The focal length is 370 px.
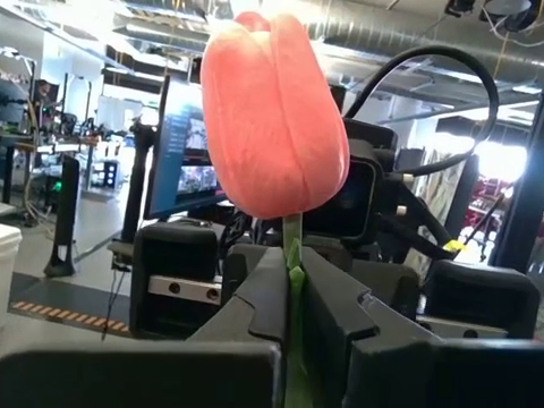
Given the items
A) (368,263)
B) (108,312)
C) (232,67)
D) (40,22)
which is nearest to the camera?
(232,67)

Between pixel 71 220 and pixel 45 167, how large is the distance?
1681 mm

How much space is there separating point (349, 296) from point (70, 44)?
5.82 meters

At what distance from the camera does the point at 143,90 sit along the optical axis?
5.12 m

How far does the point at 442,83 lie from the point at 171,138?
4477mm

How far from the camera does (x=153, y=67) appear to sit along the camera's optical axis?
5.12 metres

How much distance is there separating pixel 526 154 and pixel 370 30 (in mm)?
3941

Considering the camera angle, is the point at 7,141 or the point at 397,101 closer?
the point at 7,141

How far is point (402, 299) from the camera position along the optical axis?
160 mm

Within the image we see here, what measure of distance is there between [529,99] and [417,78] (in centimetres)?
134.0

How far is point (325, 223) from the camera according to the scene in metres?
0.20

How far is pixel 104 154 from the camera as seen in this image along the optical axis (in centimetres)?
520.2

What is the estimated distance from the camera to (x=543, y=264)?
3212mm

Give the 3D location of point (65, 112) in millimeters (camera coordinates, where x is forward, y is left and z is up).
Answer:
(4698, 2728, 1202)

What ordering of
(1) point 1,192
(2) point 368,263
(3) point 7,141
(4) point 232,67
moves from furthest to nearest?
(1) point 1,192 → (3) point 7,141 → (2) point 368,263 → (4) point 232,67

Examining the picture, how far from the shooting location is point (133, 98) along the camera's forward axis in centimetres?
510.3

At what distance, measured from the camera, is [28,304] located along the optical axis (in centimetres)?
239.0

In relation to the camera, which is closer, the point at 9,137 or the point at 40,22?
the point at 9,137

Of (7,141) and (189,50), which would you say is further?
(189,50)

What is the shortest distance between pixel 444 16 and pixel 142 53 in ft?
12.36

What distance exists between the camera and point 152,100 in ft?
16.95

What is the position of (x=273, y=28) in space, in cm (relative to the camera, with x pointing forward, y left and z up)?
(8.6, 0.0, 4.1)

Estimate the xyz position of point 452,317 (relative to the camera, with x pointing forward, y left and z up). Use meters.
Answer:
(0.175, -0.085, -0.054)
